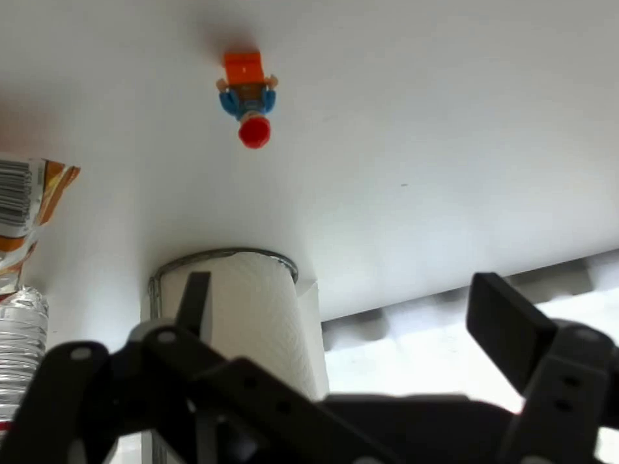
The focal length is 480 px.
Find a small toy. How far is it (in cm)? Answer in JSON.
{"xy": [247, 88], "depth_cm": 19.1}
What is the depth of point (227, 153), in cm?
25.5
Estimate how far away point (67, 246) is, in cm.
31.5
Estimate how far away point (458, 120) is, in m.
0.257
